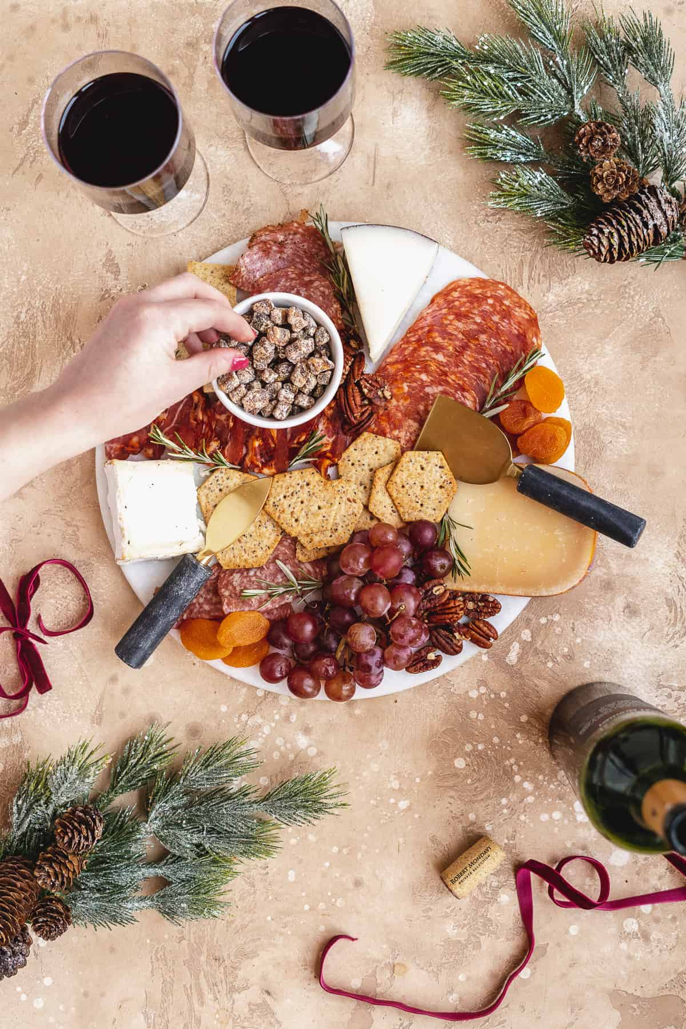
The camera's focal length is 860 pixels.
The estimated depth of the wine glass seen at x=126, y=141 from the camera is 53 cm.
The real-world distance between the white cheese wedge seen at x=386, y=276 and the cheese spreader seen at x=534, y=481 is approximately 17 cm.
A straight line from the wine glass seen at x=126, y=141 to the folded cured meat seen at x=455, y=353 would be 25 cm long.
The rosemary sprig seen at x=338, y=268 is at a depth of 59 cm.
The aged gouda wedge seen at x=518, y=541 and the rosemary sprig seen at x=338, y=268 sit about 22 cm from each other.
